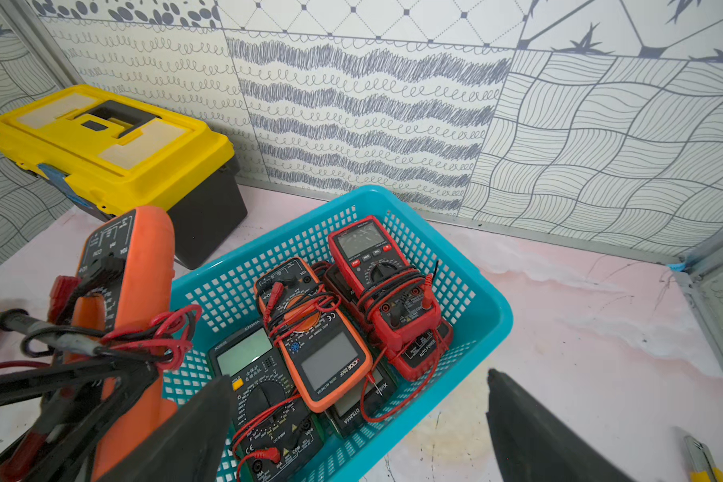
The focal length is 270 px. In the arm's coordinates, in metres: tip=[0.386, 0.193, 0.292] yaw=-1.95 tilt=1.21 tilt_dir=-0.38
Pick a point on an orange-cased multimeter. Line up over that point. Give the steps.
Orange-cased multimeter: at (319, 346)
Where the gripper would land: (359, 455)
Gap right in the image: about -0.044 m
Gap up in the image: about 0.094 m
Image right, in the arm's axes = (cos(yaw), sin(yaw)) = (cos(-1.95), sin(-1.95)) = (-0.370, -0.929)
Image up, in the arm's axes = (-sin(yaw), cos(yaw)) = (0.929, -0.370)
Move = gap right * image right + gap up * image up = -0.044 * (-0.370, -0.929) + 0.094 * (0.929, -0.370) = (0.104, 0.006) m
Goal = tip + move = (0.386, 0.193) + (0.104, 0.006) = (0.490, 0.199) m
Length of the move = sqrt(0.104^2 + 0.006^2) = 0.104 m
Already lined up (within 0.02 m)? 0.104 >= 0.02, so no
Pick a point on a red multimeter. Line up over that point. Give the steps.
Red multimeter: at (373, 266)
Where the gripper would land: (359, 455)
Gap right in the image: about 0.020 m
Gap up in the image: about 0.178 m
Image right, in the arm's axes = (cos(yaw), sin(yaw)) = (cos(-1.95), sin(-1.95)) = (-0.370, -0.929)
Image up, in the arm's axes = (-sin(yaw), cos(yaw)) = (0.929, -0.370)
Move = gap right * image right + gap up * image up = 0.020 * (-0.370, -0.929) + 0.178 * (0.929, -0.370) = (0.158, -0.084) m
Goal = tip + move = (0.386, 0.193) + (0.158, -0.084) = (0.544, 0.109) m
Length of the move = sqrt(0.158^2 + (-0.084)^2) = 0.179 m
Already lined up (within 0.02 m)? 0.179 >= 0.02, so no
